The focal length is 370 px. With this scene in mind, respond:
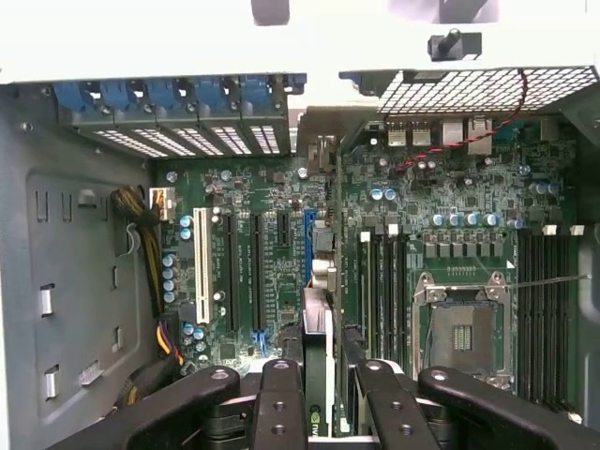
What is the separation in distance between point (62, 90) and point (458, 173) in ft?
0.842

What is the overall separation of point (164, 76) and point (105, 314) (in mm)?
151

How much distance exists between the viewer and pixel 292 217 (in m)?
0.284

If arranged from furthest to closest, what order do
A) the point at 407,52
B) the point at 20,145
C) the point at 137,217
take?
the point at 137,217, the point at 20,145, the point at 407,52

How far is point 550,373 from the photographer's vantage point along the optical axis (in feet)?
0.932

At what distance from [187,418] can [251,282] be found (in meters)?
0.194

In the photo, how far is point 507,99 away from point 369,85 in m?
0.106

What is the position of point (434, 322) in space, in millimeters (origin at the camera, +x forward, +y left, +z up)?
(284, -104, -72)

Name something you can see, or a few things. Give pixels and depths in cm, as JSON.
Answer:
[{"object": "open CPU socket", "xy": [463, 334], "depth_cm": 28.5}, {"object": "green motherboard", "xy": [273, 187], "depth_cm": 28.3}, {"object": "gpu", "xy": [319, 319], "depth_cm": 14.2}]

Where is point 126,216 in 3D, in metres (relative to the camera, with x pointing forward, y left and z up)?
(0.217, 0.102, 0.008)

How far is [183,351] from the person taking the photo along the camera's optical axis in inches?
11.25

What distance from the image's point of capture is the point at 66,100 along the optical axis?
16.4 centimetres

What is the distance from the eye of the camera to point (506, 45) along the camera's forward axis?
0.434 feet

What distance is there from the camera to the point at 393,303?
283mm

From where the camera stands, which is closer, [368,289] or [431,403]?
[431,403]

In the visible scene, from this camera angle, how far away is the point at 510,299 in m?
0.285

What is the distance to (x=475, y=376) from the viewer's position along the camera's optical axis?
28.3 cm

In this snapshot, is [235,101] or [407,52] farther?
[235,101]
